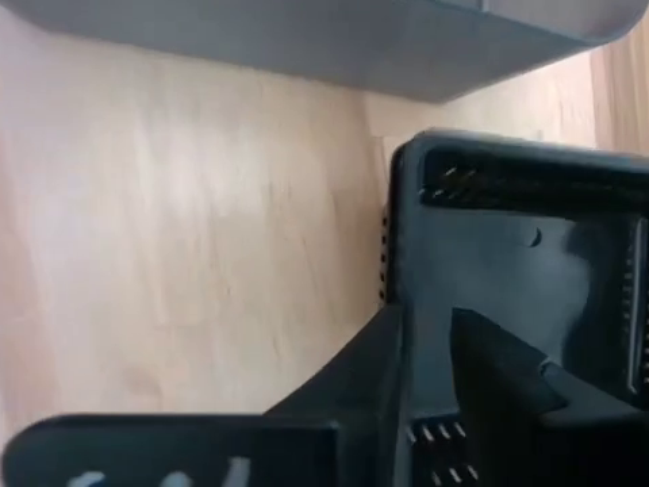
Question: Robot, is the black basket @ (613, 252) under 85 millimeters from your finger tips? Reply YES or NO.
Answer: NO

